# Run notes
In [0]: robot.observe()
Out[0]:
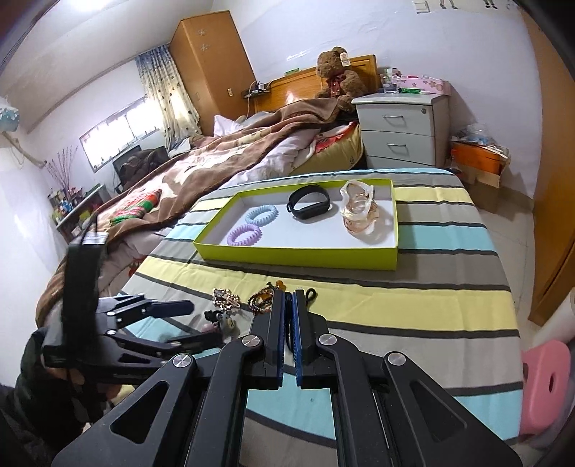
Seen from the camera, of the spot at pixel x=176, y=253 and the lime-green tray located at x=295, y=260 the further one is the spot at pixel x=176, y=253.
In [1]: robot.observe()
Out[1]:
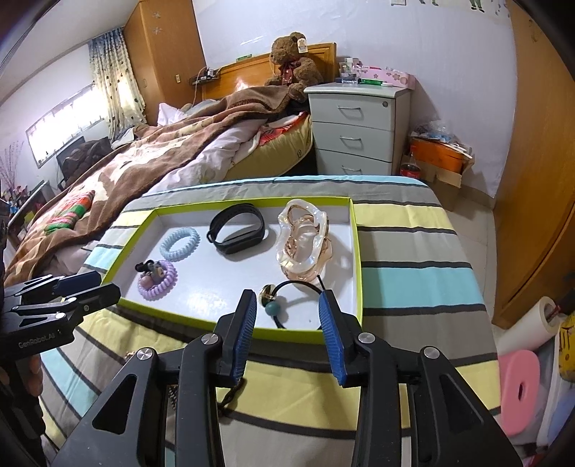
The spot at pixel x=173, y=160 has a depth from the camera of 28.9 inches.
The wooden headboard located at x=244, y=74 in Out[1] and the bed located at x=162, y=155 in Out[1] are 43.4 inches apart.
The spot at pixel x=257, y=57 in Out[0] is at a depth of 66.6 inches.
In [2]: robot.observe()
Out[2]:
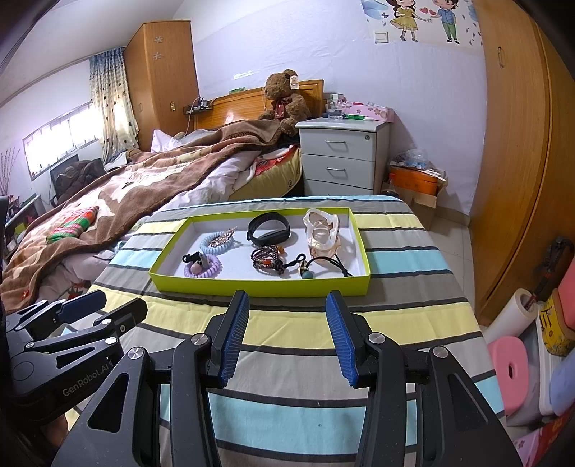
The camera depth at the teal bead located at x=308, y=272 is 10.2 inches.
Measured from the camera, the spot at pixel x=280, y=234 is 12.5 inches away.
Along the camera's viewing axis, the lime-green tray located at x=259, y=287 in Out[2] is 9.3 inches out.
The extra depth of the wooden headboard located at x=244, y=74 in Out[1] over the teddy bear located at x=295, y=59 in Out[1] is 19.7 inches.
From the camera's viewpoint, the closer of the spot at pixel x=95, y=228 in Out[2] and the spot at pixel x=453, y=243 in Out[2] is the spot at pixel x=95, y=228 in Out[2].
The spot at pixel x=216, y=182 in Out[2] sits 29.6 inches from the camera.
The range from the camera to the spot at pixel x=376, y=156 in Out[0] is 39.2 inches.
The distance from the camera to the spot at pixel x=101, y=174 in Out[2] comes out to 65.9 inches.
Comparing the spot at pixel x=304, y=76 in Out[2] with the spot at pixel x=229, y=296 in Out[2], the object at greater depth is the spot at pixel x=304, y=76 in Out[2].
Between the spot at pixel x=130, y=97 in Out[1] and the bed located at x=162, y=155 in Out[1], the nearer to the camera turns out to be the bed located at x=162, y=155 in Out[1].
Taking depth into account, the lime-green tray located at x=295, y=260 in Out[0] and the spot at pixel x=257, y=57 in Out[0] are 95.5 inches apart.
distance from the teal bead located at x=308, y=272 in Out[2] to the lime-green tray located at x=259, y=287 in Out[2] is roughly 2.4 inches
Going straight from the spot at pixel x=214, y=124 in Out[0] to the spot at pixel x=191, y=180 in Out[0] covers 58.1 inches.
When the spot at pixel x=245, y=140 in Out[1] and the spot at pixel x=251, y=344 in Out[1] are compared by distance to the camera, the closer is the spot at pixel x=251, y=344 in Out[1].
